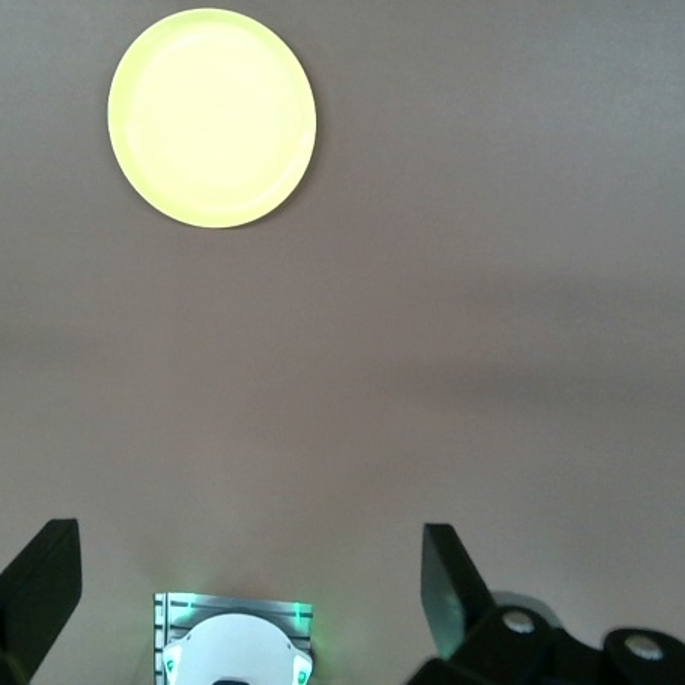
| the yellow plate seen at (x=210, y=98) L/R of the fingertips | left |
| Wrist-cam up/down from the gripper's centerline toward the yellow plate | up |
